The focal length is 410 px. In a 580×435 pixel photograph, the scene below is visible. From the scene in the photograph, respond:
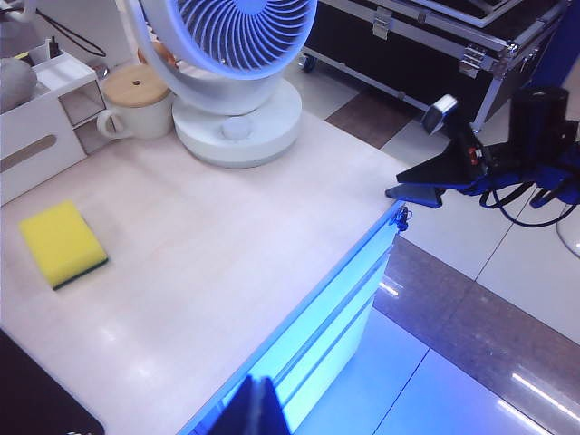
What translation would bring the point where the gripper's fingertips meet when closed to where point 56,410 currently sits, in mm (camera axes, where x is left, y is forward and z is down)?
(229, 312, 152)

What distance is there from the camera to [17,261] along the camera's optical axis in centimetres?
51.8

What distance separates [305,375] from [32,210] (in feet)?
1.759

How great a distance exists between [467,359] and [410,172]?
3.068ft

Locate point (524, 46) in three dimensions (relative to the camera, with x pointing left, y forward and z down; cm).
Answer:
(-83.0, 151.4, -63.1)

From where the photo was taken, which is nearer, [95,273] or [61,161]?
[95,273]

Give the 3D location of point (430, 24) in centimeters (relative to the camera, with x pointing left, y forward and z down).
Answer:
(-50.8, 159.1, -74.9)

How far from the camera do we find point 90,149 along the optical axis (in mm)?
635

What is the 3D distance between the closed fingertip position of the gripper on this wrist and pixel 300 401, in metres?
0.886

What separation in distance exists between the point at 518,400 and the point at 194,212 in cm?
111.9

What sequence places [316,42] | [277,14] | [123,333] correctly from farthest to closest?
[316,42] → [277,14] → [123,333]

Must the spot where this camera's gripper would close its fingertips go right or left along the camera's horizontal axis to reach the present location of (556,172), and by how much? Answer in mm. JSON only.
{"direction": "right", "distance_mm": 313}

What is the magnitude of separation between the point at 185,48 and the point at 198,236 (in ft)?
0.760

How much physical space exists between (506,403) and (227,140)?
43.51 inches

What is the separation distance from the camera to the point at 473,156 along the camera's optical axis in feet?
1.661

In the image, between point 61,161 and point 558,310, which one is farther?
point 558,310

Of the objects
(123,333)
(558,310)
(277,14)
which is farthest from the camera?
(558,310)

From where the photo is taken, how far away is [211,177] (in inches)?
24.45

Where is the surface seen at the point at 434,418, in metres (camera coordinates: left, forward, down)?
(-0.378, 1.145, 0.553)

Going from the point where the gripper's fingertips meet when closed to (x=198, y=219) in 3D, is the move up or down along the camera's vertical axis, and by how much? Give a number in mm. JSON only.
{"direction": "up", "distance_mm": 36}

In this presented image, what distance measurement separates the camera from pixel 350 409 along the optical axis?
115.3 centimetres

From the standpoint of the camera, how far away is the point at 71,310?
0.478 metres

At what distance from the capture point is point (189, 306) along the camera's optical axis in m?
0.486

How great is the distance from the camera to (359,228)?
0.569 meters

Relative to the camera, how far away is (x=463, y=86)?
1.654 metres

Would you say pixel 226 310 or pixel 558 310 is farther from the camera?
pixel 558 310

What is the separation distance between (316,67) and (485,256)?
1317mm
